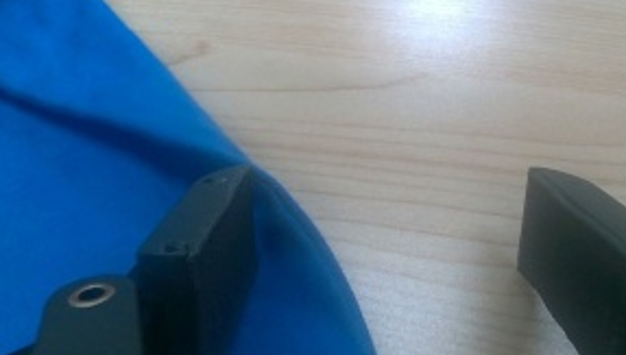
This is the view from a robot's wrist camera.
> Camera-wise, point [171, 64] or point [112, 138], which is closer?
point [112, 138]
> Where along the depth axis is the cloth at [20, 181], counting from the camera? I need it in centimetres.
about 10.4 centimeters
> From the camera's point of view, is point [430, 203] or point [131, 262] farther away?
point [430, 203]
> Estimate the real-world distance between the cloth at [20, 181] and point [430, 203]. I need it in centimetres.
about 9.1 centimeters
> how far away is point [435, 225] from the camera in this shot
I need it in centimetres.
about 11.3 centimeters
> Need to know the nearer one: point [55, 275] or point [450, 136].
point [55, 275]
